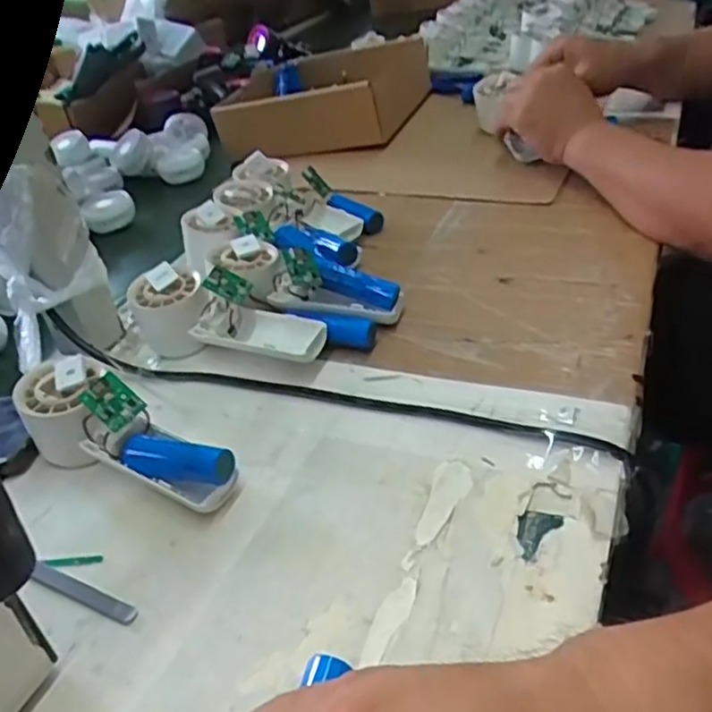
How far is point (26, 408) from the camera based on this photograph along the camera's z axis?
44.6 cm

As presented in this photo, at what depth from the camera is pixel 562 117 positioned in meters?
0.687

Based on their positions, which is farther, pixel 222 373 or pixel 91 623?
pixel 222 373

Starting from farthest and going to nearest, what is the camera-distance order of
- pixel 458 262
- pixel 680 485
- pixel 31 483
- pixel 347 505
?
pixel 680 485
pixel 458 262
pixel 31 483
pixel 347 505

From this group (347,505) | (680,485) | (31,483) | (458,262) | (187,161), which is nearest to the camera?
(347,505)

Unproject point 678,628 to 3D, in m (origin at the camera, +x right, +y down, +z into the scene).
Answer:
(0.115, 0.097, 0.254)

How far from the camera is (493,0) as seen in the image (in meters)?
1.424

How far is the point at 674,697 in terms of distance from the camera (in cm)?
22.5

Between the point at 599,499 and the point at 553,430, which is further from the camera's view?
the point at 553,430

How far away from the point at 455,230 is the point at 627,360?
252 mm

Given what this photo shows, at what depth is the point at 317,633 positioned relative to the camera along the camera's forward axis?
0.347 m

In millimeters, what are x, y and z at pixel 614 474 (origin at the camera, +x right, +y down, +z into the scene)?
(146, 67, 400)

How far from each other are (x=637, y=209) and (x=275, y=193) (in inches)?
12.97

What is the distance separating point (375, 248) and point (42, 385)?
0.330 meters

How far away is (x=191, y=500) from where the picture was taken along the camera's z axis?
42.0cm

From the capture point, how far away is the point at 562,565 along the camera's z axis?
1.180ft

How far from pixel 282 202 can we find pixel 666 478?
918 millimetres

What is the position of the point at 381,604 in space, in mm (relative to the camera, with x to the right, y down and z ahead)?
(13, 124, 355)

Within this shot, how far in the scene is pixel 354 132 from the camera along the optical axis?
880mm

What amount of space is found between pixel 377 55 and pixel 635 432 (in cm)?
79.5

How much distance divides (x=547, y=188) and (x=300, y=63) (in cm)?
57.9

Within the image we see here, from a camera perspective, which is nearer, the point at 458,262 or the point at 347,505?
the point at 347,505

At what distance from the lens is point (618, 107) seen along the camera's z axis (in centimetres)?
86.5
